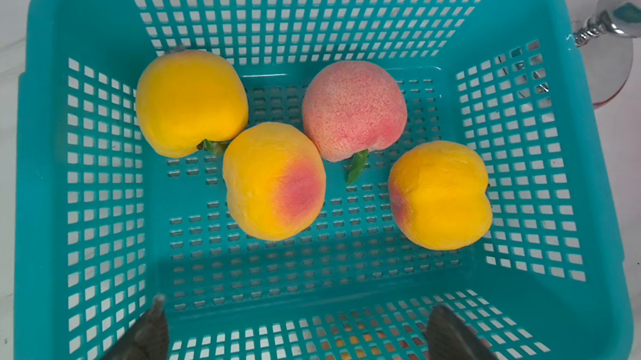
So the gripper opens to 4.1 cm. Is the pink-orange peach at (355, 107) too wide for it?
Yes.

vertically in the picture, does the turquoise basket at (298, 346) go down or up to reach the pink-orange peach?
Up.

